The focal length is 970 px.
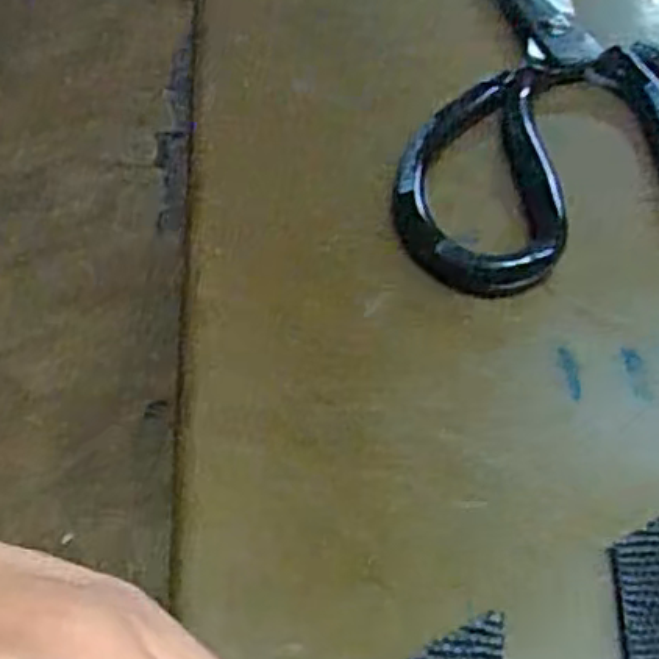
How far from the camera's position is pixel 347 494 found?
0.796 feet

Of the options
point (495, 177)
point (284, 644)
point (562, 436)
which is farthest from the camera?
point (495, 177)

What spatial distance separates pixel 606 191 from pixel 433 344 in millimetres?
81

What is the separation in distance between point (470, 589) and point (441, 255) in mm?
99

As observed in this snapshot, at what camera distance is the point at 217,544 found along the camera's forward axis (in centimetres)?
23.9

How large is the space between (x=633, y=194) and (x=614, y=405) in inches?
3.09

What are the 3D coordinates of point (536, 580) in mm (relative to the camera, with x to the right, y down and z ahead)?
(49, 59, 226)

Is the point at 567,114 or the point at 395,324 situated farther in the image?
the point at 567,114

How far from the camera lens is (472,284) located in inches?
10.94

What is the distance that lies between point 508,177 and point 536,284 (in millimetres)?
53

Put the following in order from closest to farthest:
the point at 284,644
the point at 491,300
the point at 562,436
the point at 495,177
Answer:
the point at 284,644
the point at 562,436
the point at 491,300
the point at 495,177

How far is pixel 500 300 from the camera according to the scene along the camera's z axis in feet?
0.91

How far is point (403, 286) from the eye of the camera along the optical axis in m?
0.28

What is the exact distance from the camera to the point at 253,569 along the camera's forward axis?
0.759 feet

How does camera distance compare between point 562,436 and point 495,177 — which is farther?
point 495,177

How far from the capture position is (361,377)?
26.5 cm

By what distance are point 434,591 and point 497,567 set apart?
0.02 metres

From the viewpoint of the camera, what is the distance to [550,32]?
1.135ft

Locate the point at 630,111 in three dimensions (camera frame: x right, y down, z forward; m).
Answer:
(0.099, -0.072, 0.316)

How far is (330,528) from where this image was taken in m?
0.24

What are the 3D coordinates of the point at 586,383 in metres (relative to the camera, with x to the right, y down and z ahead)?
(0.069, 0.015, 0.259)

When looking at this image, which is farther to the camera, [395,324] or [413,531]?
[395,324]

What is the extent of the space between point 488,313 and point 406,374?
1.23 inches
